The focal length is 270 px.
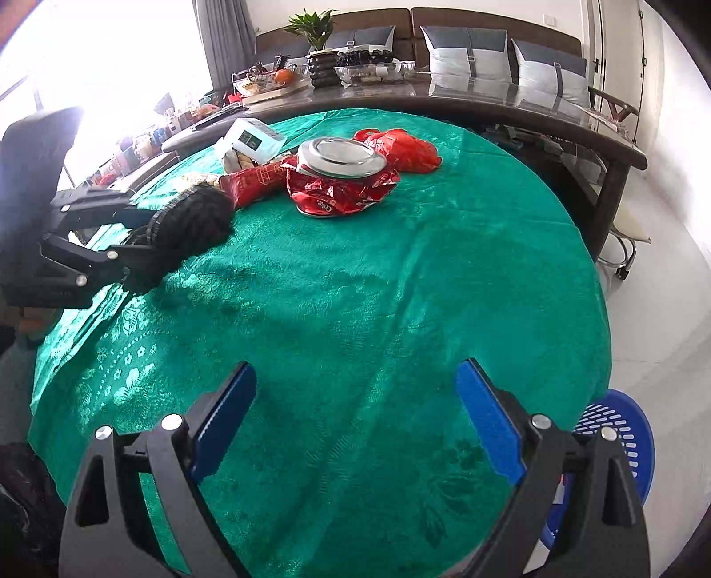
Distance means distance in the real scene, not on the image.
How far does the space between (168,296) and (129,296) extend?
54 millimetres

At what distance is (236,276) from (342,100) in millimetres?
466

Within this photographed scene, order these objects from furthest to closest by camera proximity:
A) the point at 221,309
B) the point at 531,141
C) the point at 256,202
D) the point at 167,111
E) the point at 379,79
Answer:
the point at 167,111 → the point at 531,141 → the point at 379,79 → the point at 256,202 → the point at 221,309

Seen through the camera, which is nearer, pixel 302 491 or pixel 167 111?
pixel 302 491

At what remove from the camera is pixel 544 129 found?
0.355 m

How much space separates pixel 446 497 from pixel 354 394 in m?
0.061

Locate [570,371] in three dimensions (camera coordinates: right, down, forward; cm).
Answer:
(11.0, 3.9, 10.3)

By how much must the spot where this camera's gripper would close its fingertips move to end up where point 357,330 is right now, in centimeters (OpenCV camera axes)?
(0.0, -1.9, 0.7)

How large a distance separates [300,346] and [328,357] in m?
0.016

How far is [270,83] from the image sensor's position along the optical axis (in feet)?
2.052

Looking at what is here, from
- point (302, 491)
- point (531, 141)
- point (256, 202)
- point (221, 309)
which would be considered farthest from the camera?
point (531, 141)

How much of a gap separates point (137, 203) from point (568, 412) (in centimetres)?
57.3

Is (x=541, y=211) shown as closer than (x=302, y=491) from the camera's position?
No

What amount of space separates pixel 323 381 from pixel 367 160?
5.78 inches

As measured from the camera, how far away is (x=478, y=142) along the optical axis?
0.296 m

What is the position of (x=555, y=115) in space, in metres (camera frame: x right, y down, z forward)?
(0.413, -0.367, 0.353)

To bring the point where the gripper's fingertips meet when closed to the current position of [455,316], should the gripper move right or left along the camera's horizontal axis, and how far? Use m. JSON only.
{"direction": "right", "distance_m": 0.051}

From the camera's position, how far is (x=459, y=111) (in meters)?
0.395

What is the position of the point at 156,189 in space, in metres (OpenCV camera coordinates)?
(-0.344, -0.184, 0.357)

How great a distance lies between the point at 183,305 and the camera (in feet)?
0.535

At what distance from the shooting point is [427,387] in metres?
0.113

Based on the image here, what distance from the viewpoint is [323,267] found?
6.66 inches

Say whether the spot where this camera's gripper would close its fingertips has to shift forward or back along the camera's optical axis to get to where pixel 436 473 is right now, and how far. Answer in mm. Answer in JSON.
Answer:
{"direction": "back", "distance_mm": 41}

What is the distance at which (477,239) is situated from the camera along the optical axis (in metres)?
0.172

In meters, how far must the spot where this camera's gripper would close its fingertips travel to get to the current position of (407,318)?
0.037

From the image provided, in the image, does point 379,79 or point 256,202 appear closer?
point 256,202

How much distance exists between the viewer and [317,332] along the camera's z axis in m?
0.138
